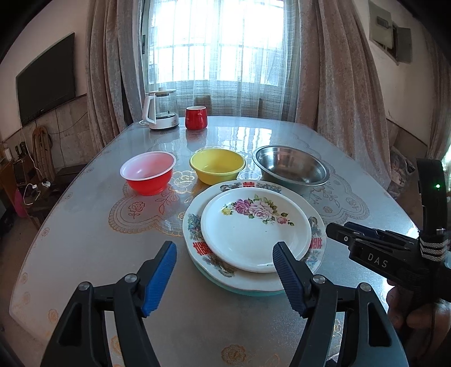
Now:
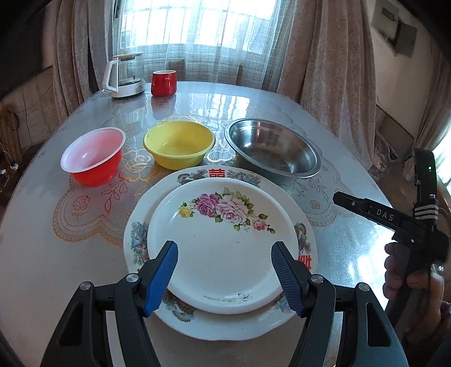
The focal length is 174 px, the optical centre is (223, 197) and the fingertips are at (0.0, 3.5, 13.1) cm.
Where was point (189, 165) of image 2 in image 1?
[227, 180]
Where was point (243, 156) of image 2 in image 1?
[267, 172]
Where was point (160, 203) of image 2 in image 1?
[209, 203]
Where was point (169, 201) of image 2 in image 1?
[214, 203]
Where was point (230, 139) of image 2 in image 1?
[257, 161]
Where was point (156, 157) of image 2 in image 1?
[200, 175]
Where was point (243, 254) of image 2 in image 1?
[270, 239]
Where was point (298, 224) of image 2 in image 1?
[311, 217]
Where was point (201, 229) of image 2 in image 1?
[239, 223]
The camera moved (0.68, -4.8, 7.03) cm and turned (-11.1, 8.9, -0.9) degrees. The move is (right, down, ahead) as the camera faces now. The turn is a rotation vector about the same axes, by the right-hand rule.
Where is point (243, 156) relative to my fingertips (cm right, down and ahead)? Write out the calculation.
Same point in image 1: (267, 172)
Lens distortion: small
With the camera's turn undone = (267, 172) rotated by (11.1, -8.9, 0.9) degrees = (241, 138)
Shift in y = 138 - 156 = -18 px
Pixels from centre = 138 - 197 = -59 px
Depth = (focal length * move down - pixels from centre * move ahead) / shift = (174 * (-4.8) - (-59) * 7.03) / (-18) = (-835.2 - (-414.77)) / (-18) = -420.43 / (-18) = 23.4 cm
Right of the camera = (x - centre x) * depth / focal length = (243 - 223) * 23.4 / 174 = 2.7 cm
Down from the camera = (y - centre y) * depth / focal length = (156 - 197) * 23.4 / 174 = -5.5 cm
Offset = (right, down, depth) - fingertips = (2.7, -5.5, 23.4) - (0.0, 3.5, 13.1) = (2.7, -9.0, 10.3) cm
Between the fingers? no
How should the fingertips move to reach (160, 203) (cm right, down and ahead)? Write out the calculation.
Same point in image 1: (209, 203)
Lens distortion: small
With the camera's turn undone = (209, 203) rotated by (11.1, -8.9, 0.9) degrees = (181, 168)
Shift in y = 168 - 203 = -35 px
Pixels from centre = 168 - 197 = -29 px
Depth = (focal length * move down - pixels from centre * move ahead) / shift = (174 * (-4.8) - (-29) * 7.03) / (-35) = (-835.2 - (-203.87)) / (-35) = -631.33 / (-35) = 18.0 cm
Right of the camera: about -6.9 cm
Down from the camera: about 0.7 cm
Offset = (right, down, depth) - fingertips = (-6.9, 0.7, 18.0) - (0.0, 3.5, 13.1) = (-6.9, -2.8, 4.9) cm
Between the fingers? no
